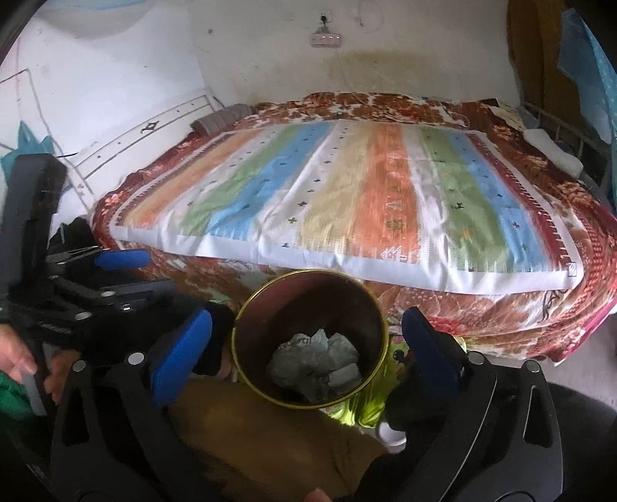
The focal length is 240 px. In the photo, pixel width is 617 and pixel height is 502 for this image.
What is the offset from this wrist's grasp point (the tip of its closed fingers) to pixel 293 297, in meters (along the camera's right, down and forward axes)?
(-0.027, 0.069, 0.335)

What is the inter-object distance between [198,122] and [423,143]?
1.32 meters

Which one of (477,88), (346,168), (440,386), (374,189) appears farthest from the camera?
(477,88)

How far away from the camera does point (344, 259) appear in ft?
1.33

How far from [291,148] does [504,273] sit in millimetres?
744

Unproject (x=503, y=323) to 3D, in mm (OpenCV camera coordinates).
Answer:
(392, 158, 330)

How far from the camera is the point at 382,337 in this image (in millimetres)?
315

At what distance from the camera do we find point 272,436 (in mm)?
270

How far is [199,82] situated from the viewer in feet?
4.43

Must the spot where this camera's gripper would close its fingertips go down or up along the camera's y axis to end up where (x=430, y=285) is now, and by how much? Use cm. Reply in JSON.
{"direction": "down", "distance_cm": 3.2}

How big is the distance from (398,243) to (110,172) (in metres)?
1.34

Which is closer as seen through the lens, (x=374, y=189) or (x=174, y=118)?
(x=374, y=189)

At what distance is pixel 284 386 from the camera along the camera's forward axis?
447 mm

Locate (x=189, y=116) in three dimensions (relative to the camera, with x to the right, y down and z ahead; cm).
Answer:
(-79.9, -87.5, 131.3)

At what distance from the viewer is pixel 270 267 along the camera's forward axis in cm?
45.8

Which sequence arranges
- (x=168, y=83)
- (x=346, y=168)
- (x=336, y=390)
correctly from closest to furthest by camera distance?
(x=336, y=390)
(x=346, y=168)
(x=168, y=83)

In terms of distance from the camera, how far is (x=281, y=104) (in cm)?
134.9

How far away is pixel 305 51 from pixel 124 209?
130.8cm

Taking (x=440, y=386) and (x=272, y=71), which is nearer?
(x=440, y=386)

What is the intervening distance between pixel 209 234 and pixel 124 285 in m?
0.40

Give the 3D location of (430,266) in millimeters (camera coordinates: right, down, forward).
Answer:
(207, 37, 356)

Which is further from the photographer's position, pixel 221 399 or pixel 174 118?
pixel 174 118

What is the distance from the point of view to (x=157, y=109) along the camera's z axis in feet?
3.62

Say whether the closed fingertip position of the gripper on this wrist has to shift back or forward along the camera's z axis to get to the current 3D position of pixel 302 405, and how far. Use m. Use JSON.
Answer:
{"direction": "forward", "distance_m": 0.136}

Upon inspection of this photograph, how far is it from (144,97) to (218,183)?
1.08 m

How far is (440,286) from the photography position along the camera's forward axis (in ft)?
1.13

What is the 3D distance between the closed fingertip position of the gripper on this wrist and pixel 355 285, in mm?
280
